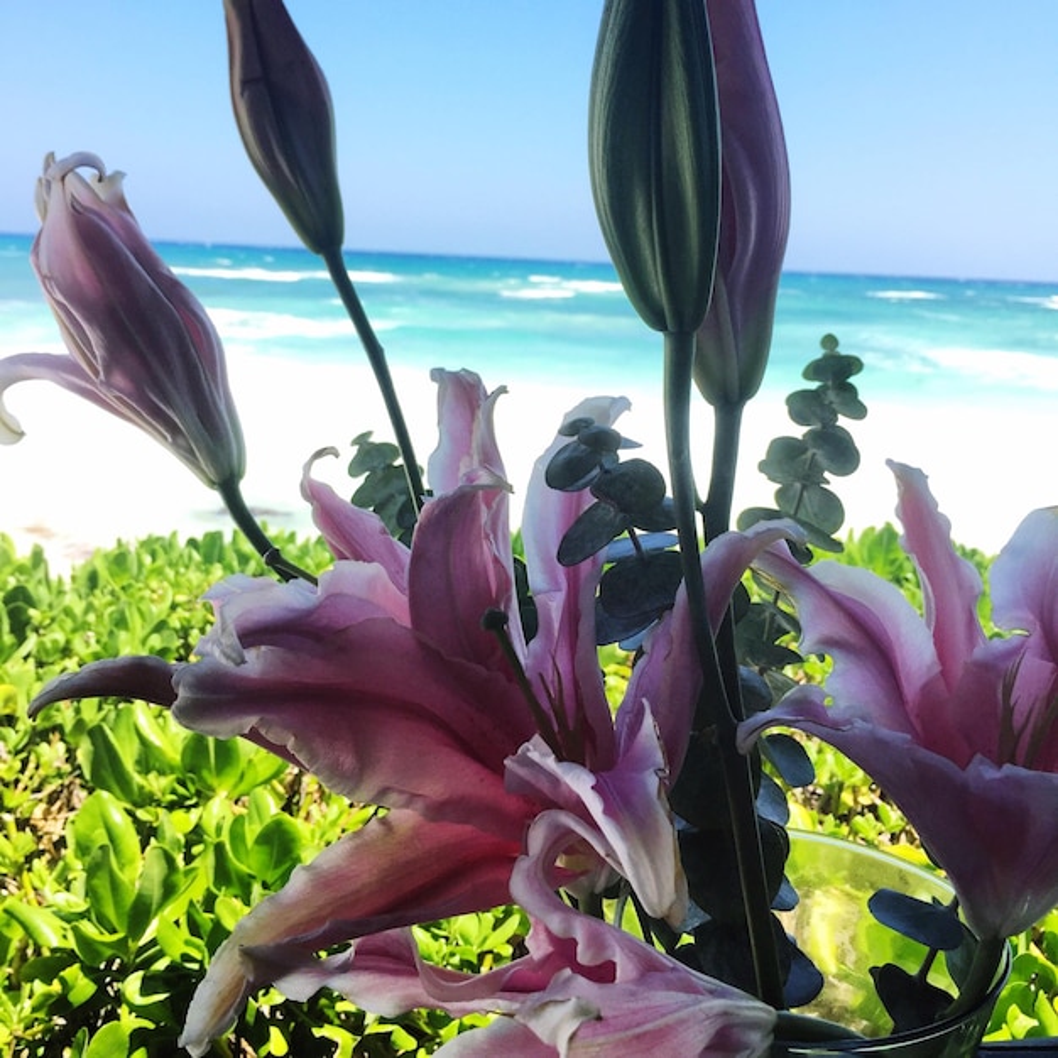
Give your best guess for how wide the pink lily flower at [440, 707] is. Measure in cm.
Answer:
Roughly 20.5 cm.
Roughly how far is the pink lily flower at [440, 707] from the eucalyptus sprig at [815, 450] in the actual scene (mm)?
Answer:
Roughly 217 mm in a straight line.
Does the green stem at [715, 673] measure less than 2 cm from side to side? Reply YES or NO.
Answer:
YES
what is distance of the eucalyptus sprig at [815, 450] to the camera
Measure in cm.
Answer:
Its depth is about 67.8 cm.
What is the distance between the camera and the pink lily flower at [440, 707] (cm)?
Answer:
The depth is 52.1 cm.
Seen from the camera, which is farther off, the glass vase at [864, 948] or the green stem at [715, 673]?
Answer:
The glass vase is deeper.
